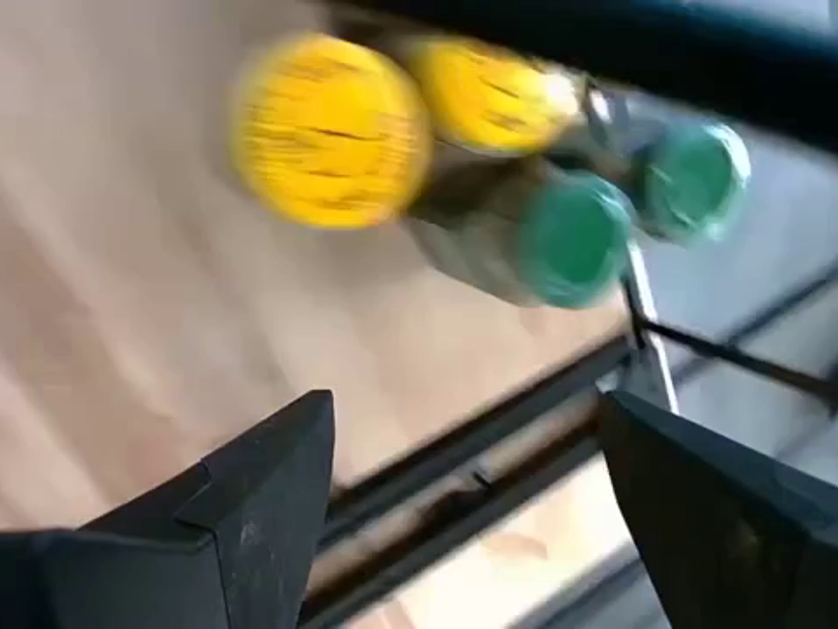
Which sideways nudge to the green-lidded jar at pixel (521, 226) is the risky one with the yellow-lidded jar at pixel (330, 138) nearby, right or left from the camera's view?
=> left
In a left-right flipped copy of this picture, which side would the yellow-lidded jar at pixel (330, 138) be on relative to the green-lidded jar at pixel (521, 226), left or right?
=> right
